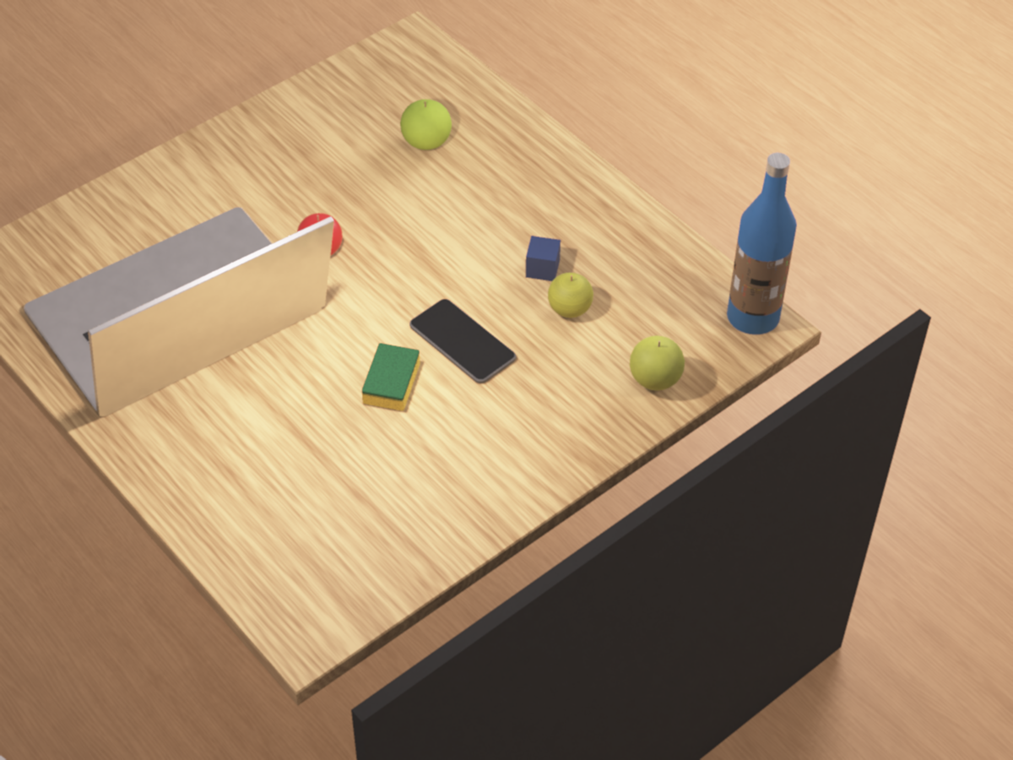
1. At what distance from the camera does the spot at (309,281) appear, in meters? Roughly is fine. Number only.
2.6
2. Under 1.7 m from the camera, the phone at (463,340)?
No.
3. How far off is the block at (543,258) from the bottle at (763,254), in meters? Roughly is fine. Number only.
0.3
